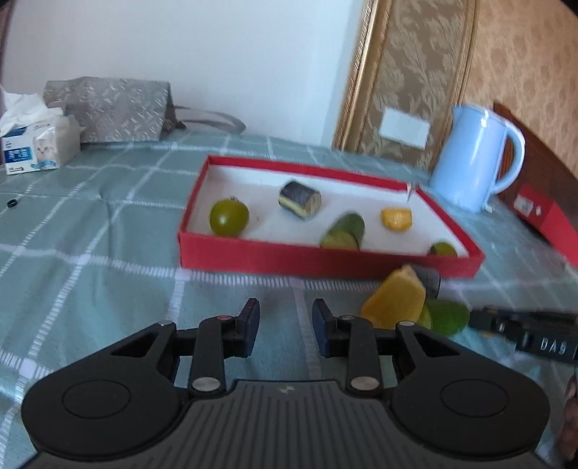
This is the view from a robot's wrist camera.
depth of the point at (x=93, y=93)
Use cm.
The estimated depth of the point at (x=93, y=93) from the camera is 35.6 centimetres.
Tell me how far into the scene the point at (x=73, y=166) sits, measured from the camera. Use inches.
Looking through the camera, the point at (x=73, y=166) is about 12.5 inches away.
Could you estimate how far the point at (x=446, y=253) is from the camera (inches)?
From where the picture was taken, the point at (x=446, y=253) is about 9.7 inches away.
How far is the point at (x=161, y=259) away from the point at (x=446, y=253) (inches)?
The distance from the point at (x=161, y=259) to the point at (x=446, y=253) is 10.7 inches.
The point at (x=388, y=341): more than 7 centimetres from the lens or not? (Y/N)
Y
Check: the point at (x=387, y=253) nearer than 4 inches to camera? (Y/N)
N
